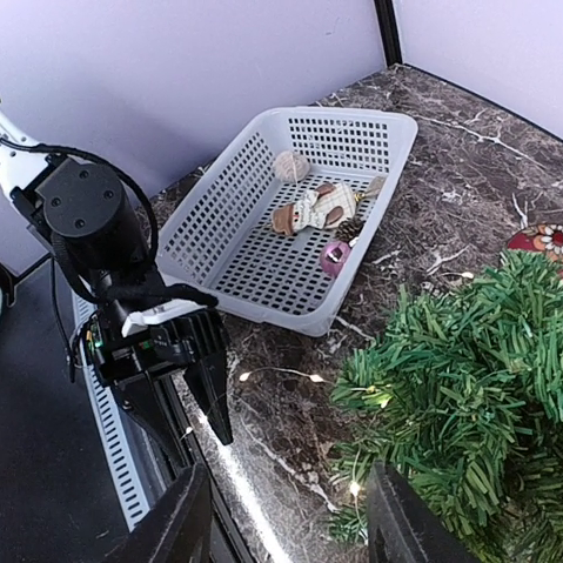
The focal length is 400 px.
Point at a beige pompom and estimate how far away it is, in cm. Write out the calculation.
Position in the image: (292, 166)
Endpoints: (273, 164), (309, 168)
Size in the image = sqrt((309 - 273)^2 + (168 - 164)^2) = 36 px
True size ≈ 5.7 cm
Distance from the camera = focal length * true size / size in the image = 400 * 5.7 / 36 = 63.3 cm
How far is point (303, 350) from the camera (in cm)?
46.6
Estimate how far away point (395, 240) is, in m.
0.520
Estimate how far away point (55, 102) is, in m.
0.580
